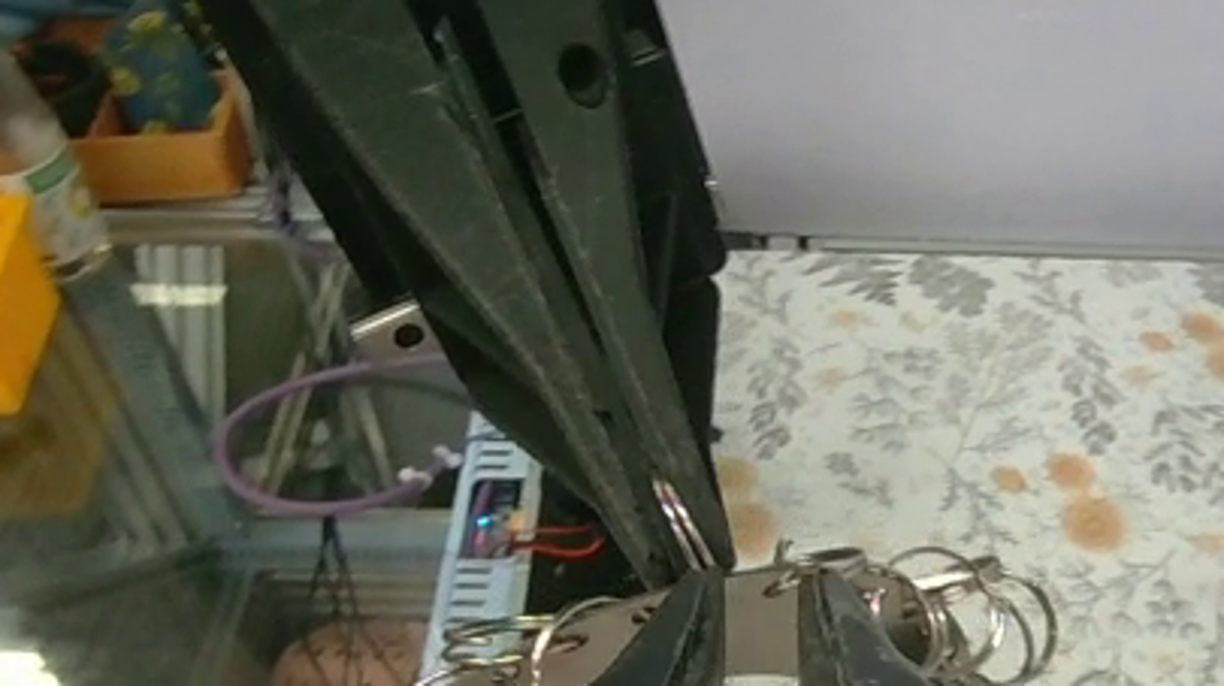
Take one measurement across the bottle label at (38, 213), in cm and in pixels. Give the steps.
Actual size ≈ 6.4 cm
Edge pixels: (20, 173), (63, 266)
Size in the image = √((63 - 20)² + (266 - 173)²) = 102 px
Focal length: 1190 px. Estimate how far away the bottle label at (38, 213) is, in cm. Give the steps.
Distance = focal length × actual size / size in the image = 1190 × 6.4 / 102 = 74.7 cm
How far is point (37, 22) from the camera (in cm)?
89.0
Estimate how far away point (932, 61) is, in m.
0.814
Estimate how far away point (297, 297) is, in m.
0.789
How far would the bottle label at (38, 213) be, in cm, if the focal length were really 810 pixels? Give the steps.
Distance = focal length × actual size / size in the image = 810 × 6.4 / 102 = 50.8 cm
